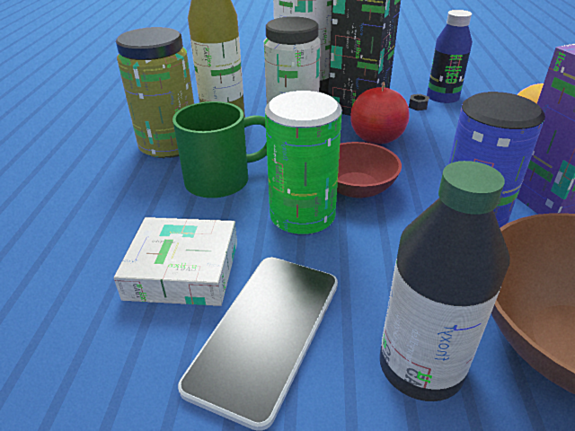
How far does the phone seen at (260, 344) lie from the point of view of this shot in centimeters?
34.2 centimetres
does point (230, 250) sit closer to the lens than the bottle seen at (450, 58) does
Yes
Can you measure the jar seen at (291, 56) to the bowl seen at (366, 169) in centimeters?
15.4 centimetres
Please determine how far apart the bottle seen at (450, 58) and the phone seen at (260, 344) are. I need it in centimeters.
49.7 centimetres
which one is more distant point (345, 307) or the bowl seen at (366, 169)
The bowl seen at (366, 169)
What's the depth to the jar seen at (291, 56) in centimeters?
52.9 centimetres
